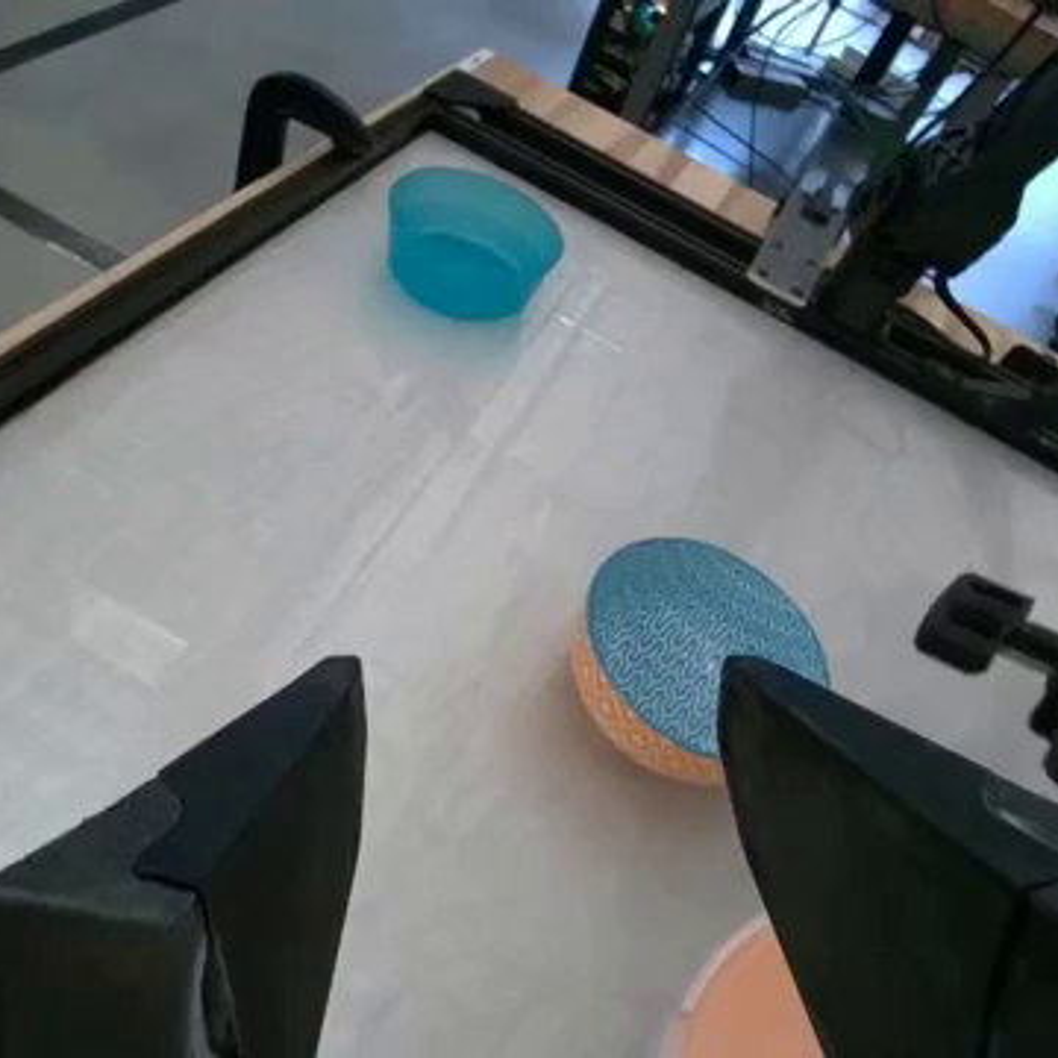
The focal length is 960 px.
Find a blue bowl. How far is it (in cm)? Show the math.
Location: (477, 245)
Edges: (392, 243), (562, 243)
Size in pixels = 562 - 392 = 170 px
Physical size ≈ 11.4 cm
Distance from the camera = focal length * physical size / size in pixels = 960 * 11.4 / 170 = 64.4 cm
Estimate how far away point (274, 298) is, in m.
0.59
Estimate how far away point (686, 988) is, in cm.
39.1
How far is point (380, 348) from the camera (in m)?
0.59
